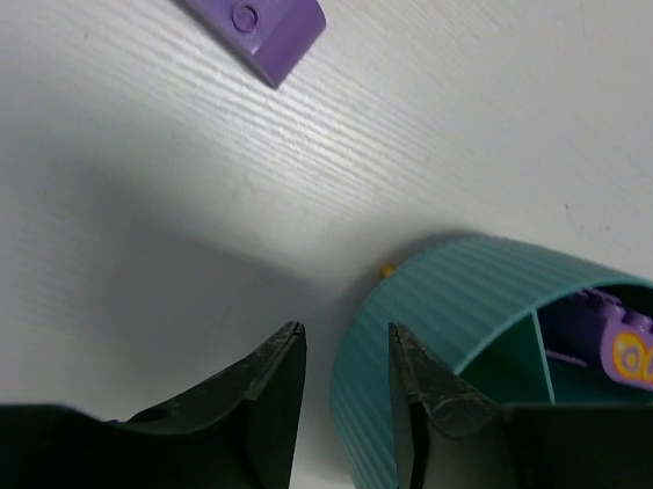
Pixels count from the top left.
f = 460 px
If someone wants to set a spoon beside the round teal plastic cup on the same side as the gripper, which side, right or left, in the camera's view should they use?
left
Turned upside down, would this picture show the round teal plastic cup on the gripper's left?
yes
